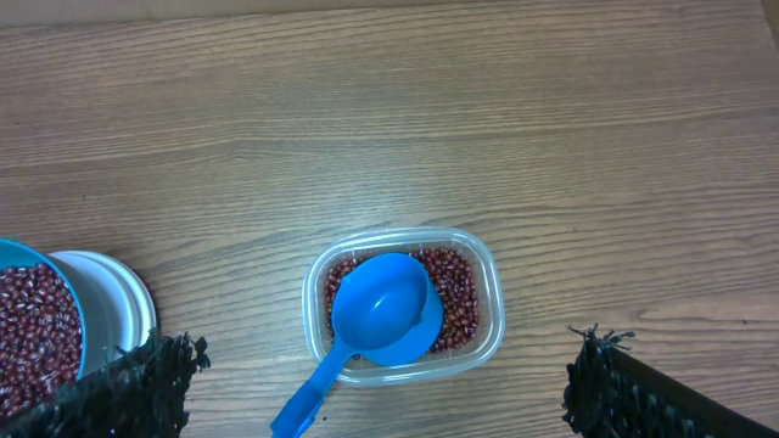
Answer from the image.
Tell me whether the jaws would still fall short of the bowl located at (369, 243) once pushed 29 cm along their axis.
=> nope
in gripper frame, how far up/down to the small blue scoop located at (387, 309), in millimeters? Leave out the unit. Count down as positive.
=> 105
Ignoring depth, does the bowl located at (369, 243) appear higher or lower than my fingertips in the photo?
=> higher
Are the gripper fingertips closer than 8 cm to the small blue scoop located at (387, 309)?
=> nope
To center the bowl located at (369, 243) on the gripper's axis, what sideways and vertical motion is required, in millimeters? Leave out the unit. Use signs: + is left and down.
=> 15, 84
